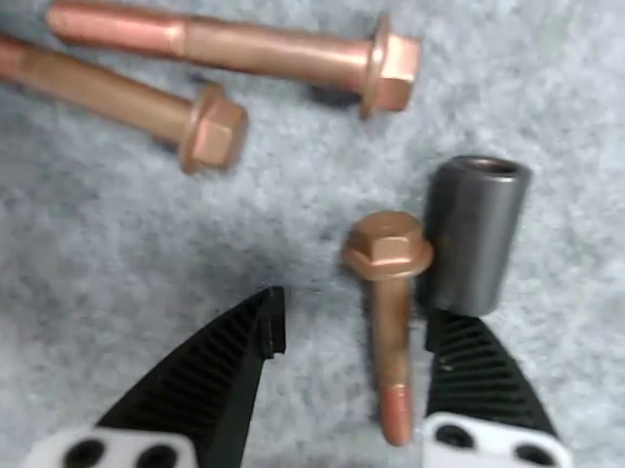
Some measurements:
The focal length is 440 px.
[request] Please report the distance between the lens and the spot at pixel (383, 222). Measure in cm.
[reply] 10.5
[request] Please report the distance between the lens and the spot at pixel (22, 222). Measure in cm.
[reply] 11.8
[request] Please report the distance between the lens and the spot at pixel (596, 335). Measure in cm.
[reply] 12.7
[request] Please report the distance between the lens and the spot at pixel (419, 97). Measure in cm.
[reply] 10.0
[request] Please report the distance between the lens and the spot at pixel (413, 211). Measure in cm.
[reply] 11.3
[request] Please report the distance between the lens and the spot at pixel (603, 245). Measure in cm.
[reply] 11.4
